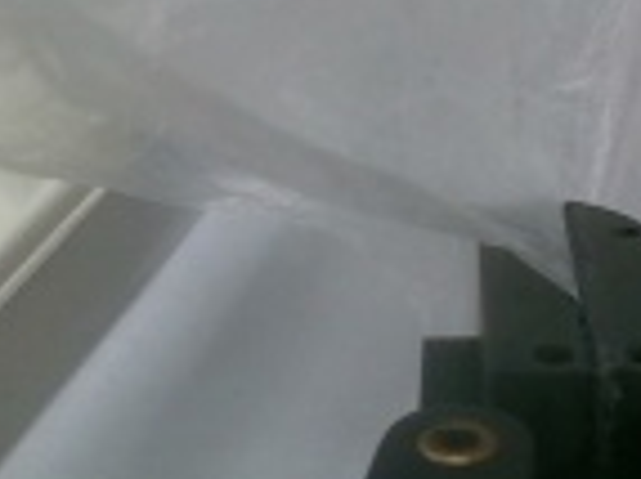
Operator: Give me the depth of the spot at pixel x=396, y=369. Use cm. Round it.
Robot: 17
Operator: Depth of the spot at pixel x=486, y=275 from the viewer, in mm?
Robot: 96
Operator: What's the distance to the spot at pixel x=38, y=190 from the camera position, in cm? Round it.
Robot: 19
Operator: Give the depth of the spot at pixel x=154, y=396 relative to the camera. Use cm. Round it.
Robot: 17
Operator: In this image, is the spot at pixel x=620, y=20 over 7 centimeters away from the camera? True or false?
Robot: True.
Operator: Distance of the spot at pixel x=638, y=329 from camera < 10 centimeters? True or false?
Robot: True.
